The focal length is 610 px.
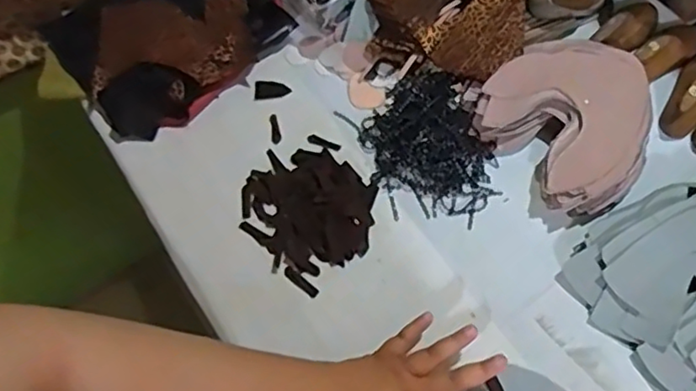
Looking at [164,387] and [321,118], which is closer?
[164,387]

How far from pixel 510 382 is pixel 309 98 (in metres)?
0.40

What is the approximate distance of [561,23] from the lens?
29.83 inches

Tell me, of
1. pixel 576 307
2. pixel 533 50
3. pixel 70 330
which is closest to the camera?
pixel 70 330

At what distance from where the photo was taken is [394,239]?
67.1 centimetres

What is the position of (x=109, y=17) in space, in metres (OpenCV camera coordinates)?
(-0.300, -0.229, 0.802)

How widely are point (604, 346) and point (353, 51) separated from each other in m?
0.44

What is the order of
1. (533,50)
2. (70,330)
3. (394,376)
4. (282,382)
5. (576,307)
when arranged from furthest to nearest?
(533,50) → (576,307) → (394,376) → (282,382) → (70,330)

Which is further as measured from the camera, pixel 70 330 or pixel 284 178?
pixel 284 178

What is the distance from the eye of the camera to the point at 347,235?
663 millimetres

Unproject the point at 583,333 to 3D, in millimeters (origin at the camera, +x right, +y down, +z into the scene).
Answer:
(238, 138, 609)

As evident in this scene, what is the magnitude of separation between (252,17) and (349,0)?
4.88 inches

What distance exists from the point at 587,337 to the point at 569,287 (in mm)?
51

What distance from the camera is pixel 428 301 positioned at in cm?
63.0

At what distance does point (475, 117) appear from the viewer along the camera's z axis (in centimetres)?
68.5

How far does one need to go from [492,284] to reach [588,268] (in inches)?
3.92

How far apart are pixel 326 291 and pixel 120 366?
26.3 cm

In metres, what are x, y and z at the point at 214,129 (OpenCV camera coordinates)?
(-0.156, -0.081, 0.747)

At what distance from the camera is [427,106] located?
69.9cm

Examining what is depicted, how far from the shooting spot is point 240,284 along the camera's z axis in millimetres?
667

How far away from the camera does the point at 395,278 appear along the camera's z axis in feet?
2.12

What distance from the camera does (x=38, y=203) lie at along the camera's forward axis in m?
1.18
